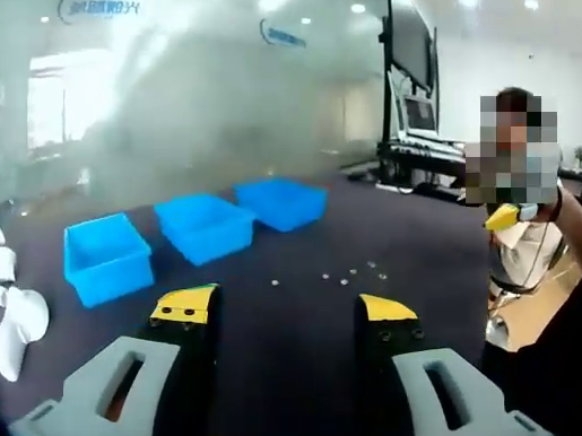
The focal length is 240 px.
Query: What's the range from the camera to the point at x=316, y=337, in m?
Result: about 0.215 m
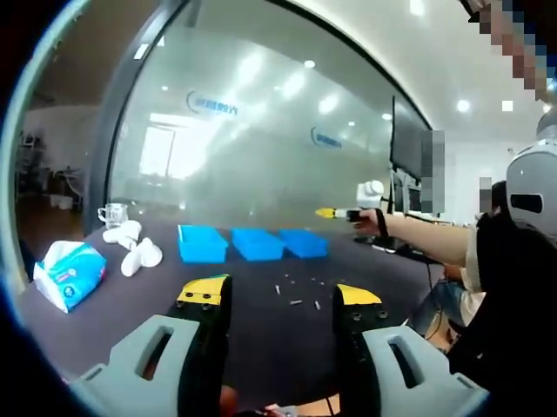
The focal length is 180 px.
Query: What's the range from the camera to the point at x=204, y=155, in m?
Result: about 0.696 m
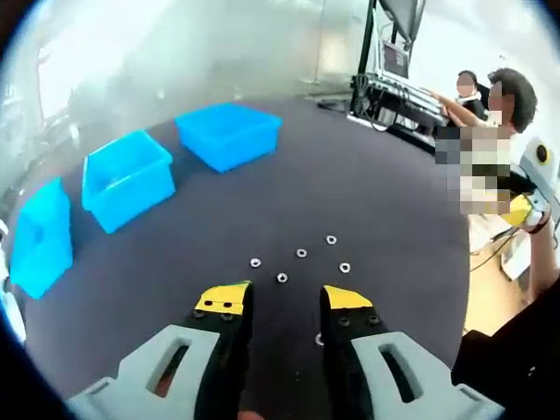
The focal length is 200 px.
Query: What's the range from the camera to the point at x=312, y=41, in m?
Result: about 0.624 m
